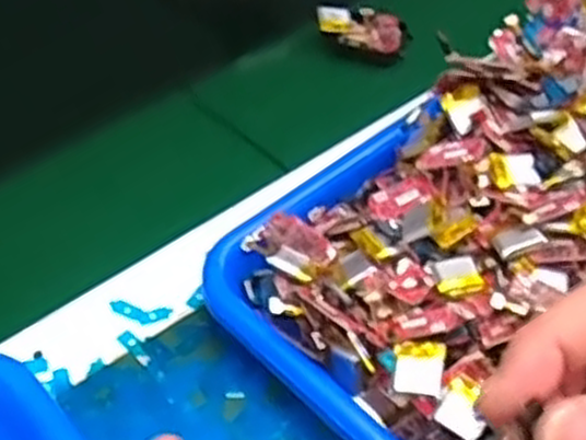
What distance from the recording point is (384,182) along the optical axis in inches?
16.31

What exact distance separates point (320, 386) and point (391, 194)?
0.102 m

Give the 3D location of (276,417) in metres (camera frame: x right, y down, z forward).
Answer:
(-0.008, 0.087, 0.377)

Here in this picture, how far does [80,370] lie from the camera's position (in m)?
0.388

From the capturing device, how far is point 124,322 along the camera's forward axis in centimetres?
40.5

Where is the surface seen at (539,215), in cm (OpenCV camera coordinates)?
(10.5, -0.1, 37.7)

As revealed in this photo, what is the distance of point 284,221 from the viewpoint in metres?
0.399

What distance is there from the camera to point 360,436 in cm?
33.8

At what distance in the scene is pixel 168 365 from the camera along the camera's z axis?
39.3 centimetres

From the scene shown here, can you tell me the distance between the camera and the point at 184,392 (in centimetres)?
38.3

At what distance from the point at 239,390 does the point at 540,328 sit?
0.199m

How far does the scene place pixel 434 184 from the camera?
0.398 m

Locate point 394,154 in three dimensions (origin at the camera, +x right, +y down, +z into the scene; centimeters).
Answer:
(5.1, -3.2, 44.6)

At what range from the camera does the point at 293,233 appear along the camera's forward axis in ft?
1.307

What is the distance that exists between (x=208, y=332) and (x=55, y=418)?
88 mm
